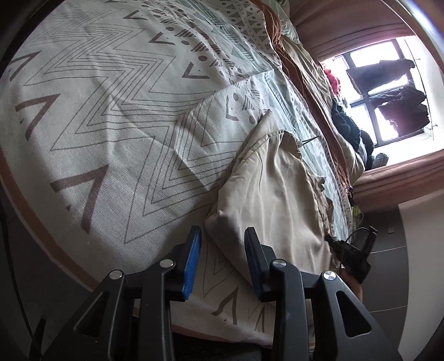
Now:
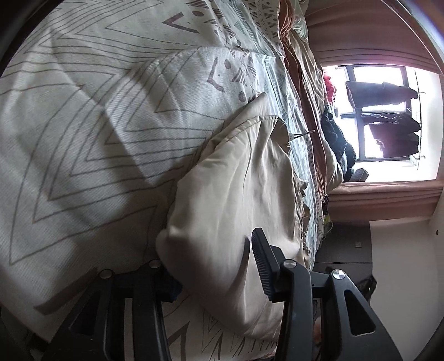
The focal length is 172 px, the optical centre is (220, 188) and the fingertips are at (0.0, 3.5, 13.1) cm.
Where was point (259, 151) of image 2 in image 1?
[270, 162]
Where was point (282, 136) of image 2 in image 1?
[290, 145]
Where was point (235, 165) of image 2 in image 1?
[249, 178]
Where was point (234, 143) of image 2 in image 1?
[247, 163]
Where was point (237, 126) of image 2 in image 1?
[250, 148]
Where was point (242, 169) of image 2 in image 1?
[255, 179]
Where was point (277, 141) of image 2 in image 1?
[287, 149]
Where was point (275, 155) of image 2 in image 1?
[288, 160]
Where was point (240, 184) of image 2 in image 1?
[255, 189]
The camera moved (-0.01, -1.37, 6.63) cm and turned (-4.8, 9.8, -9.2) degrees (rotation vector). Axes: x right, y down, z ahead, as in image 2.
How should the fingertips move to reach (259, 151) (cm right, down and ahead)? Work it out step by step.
Match in image 1: (270, 162)
Lens distortion: too large to triangulate
Depth ≈ 17.9 cm
Right of the camera ≈ 4.2 cm
Down from the camera ≈ -4.0 cm
From the fingertips = (right, down, depth) − fingertips = (4.2, -4.0, 17.9) − (0.0, 3.5, 13.1) = (4.2, -7.5, 4.8) cm
Between the fingers? no
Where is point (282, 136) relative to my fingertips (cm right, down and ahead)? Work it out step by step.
Match in image 1: (290, 145)
Lens distortion: too large to triangulate
Depth ≈ 24.1 cm
Right of the camera ≈ 9.4 cm
Down from the camera ≈ -7.9 cm
From the fingertips = (right, down, depth) − fingertips = (9.4, -7.9, 24.1) − (0.0, 3.5, 13.1) = (9.4, -11.4, 11.0) cm
Between the fingers? no
